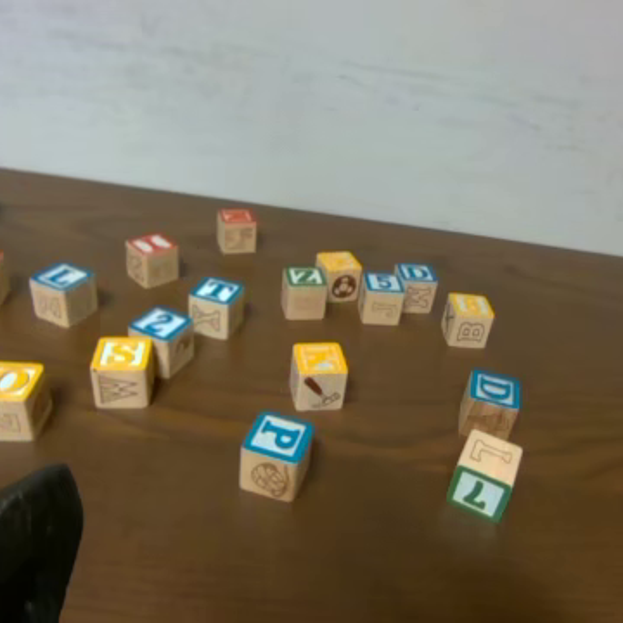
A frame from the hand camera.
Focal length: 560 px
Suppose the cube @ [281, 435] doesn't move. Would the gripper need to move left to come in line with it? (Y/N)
Y.
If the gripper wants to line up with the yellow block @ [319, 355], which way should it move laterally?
left
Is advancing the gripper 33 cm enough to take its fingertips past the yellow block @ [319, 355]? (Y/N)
Y.
